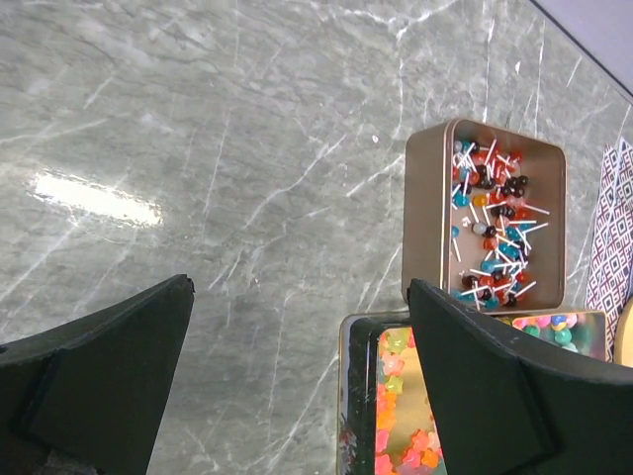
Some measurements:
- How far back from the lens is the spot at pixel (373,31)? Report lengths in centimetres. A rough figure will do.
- Approximately 38cm.
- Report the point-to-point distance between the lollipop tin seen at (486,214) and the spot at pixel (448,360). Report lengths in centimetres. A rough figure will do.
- Approximately 38cm.
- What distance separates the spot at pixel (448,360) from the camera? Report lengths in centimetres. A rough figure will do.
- Approximately 11cm.
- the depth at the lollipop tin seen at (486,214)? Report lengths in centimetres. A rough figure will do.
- Approximately 44cm.
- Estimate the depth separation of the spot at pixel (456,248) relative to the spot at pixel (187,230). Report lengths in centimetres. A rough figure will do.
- Approximately 13cm.
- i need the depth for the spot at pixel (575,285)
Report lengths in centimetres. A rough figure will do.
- Approximately 53cm.
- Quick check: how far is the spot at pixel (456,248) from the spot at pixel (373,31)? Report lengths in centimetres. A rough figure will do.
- Approximately 24cm.
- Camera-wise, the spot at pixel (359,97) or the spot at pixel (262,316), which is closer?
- The spot at pixel (262,316).
